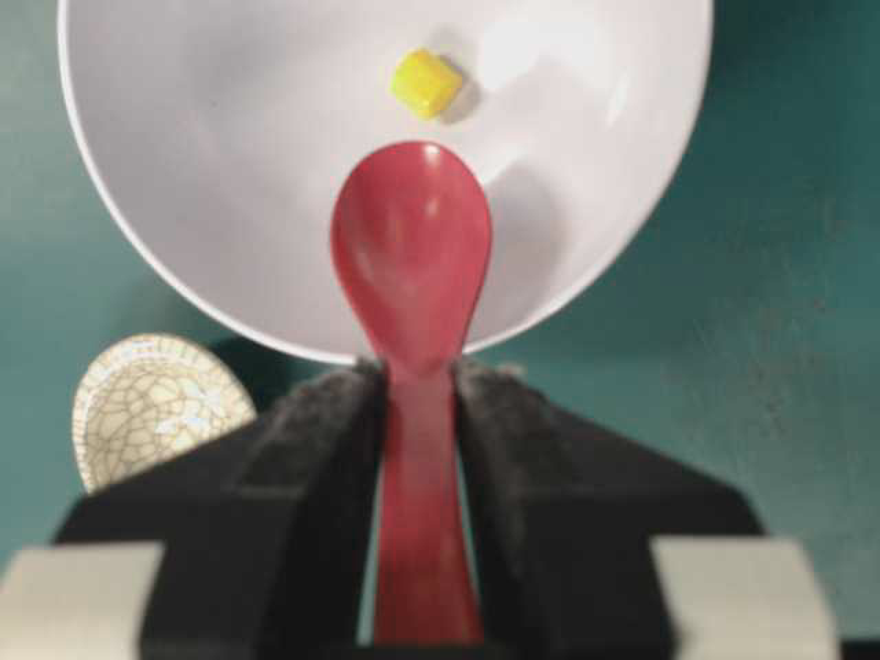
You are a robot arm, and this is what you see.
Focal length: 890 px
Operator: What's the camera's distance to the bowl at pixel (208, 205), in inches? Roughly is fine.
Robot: 9
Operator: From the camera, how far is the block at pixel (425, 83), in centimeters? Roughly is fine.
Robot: 24
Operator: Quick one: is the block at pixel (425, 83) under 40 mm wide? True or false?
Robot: true
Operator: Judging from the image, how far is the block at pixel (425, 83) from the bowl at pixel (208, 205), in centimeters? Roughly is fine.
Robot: 7
